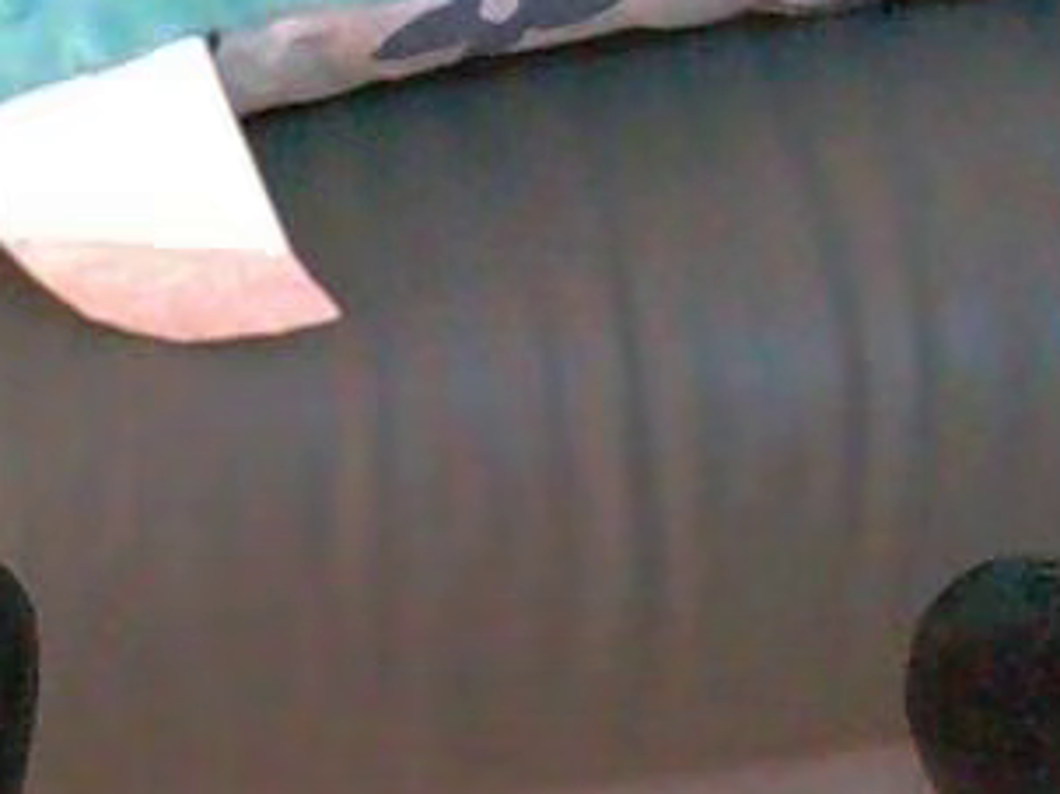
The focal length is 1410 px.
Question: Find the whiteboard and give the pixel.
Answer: not in view

Question: Let's figure out how wide the sensor is. Measure in centimeters. Digits only.
Answer: no sensor in view

Question: Point to the white label, then give the depth in centimeters.
Answer: <145, 201>, 23.7 cm

